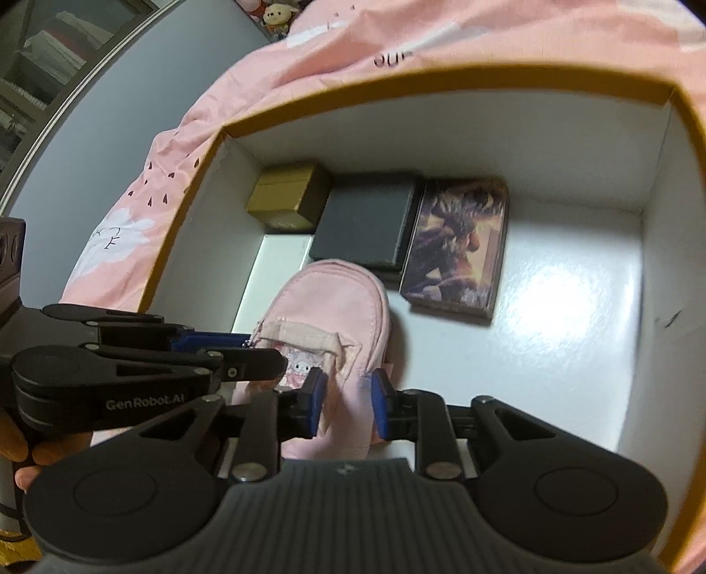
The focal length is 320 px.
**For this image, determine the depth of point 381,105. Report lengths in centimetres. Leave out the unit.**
16.1

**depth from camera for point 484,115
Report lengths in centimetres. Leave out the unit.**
14.1

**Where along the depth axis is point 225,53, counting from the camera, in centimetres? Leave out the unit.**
131.5

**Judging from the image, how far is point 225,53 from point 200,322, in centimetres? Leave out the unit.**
178.1

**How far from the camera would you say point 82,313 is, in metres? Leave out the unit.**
0.154

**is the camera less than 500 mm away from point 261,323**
yes

